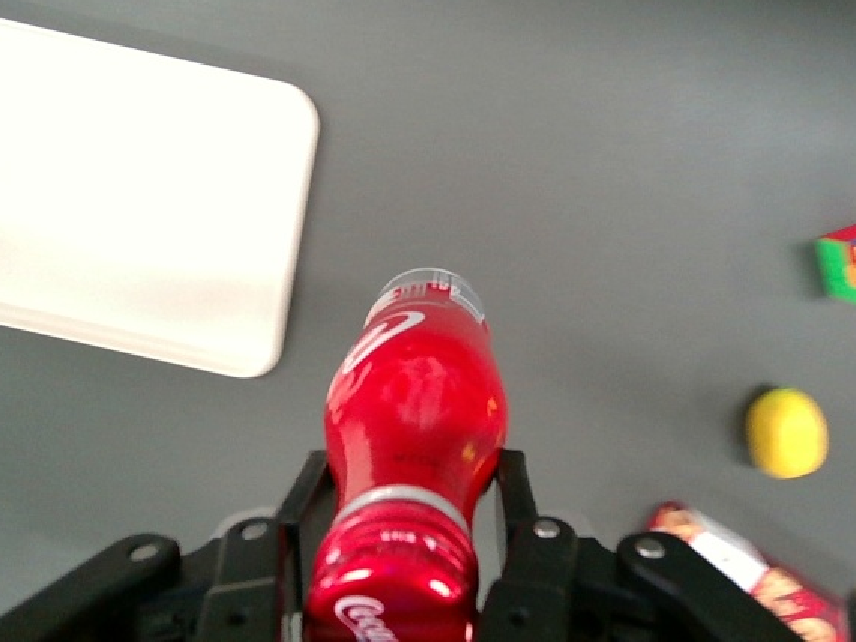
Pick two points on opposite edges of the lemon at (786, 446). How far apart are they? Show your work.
Physical size: about 8.0 cm
Opposite edges: (786, 388), (786, 478)
Apparent size = 478 - 388 = 90 px
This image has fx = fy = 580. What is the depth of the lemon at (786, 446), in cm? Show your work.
Distance = focal length * physical size / apparent size = 580 * 8.0 / 90 = 51.6 cm
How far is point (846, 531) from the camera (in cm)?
57.3
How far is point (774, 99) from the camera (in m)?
0.490
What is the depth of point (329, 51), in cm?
48.7
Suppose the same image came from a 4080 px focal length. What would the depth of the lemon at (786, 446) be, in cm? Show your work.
Distance = focal length * physical size / apparent size = 4080 * 8.0 / 90 = 362.7 cm
